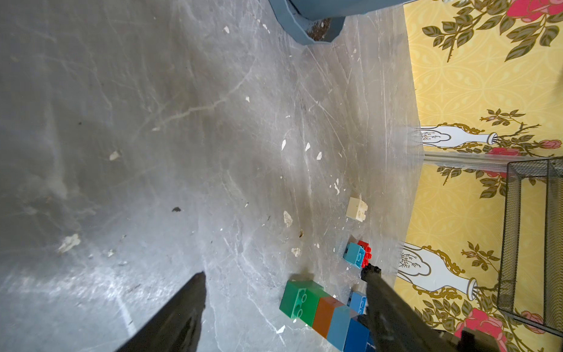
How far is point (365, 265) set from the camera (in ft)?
1.293

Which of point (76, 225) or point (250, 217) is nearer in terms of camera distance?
point (76, 225)

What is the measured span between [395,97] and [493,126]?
0.451m

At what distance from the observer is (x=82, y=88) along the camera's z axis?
10.3 cm

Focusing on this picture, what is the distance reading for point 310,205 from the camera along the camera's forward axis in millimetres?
269

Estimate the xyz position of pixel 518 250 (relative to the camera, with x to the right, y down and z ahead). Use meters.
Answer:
(0.736, 0.218, 0.628)

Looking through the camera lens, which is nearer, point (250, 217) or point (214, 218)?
point (214, 218)

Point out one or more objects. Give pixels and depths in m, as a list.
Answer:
- tower (325, 312): 0.234 m

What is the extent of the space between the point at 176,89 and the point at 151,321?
0.122 m

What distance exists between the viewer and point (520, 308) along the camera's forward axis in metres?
0.583

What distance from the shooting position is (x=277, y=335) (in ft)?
0.826

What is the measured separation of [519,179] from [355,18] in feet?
2.795

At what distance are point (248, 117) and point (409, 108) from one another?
1.920 feet

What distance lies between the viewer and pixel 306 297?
0.821ft

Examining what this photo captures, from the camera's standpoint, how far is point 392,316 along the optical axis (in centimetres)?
7.3

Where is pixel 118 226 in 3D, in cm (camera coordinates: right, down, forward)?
(-9.8, 2.8, 12.3)

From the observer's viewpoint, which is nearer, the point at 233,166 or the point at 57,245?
the point at 57,245

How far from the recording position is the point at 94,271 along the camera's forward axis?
11.8 centimetres
